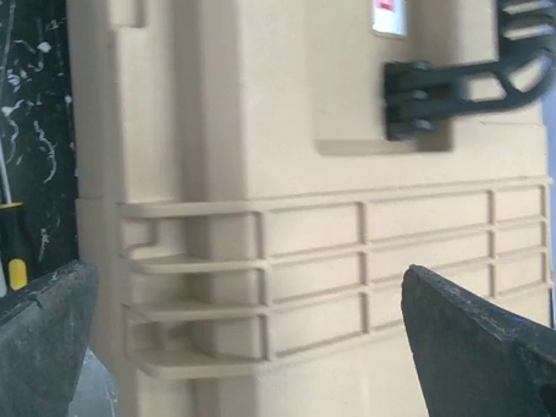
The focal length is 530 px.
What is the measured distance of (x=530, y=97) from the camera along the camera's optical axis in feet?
0.686

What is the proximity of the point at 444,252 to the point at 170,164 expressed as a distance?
12.7 cm

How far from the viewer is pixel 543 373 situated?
3.12 inches

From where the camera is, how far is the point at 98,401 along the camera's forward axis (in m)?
0.364

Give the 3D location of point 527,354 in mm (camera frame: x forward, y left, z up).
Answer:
(85, -39, -23)

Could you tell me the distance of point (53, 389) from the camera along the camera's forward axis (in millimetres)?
116

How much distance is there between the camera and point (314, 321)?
0.194m

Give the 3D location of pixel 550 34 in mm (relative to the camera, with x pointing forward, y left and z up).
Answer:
(204, -103, 66)

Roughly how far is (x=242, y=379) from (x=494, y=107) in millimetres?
146

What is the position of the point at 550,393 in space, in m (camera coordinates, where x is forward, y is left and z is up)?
(0.077, -0.039, -0.027)

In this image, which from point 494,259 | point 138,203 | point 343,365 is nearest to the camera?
point 138,203

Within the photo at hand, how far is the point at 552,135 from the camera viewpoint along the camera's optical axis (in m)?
0.745

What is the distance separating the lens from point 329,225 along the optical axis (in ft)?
0.646

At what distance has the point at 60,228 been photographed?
34.6 cm

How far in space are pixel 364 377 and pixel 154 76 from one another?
5.52 inches

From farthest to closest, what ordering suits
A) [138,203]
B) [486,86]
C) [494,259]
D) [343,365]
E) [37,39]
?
[37,39] > [494,259] > [486,86] > [343,365] > [138,203]

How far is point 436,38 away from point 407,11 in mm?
19

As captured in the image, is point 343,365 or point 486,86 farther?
point 486,86

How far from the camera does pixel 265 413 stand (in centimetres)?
18.3

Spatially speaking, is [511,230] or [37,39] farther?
[37,39]

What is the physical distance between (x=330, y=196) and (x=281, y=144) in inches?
1.09

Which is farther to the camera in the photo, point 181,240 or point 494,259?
point 494,259
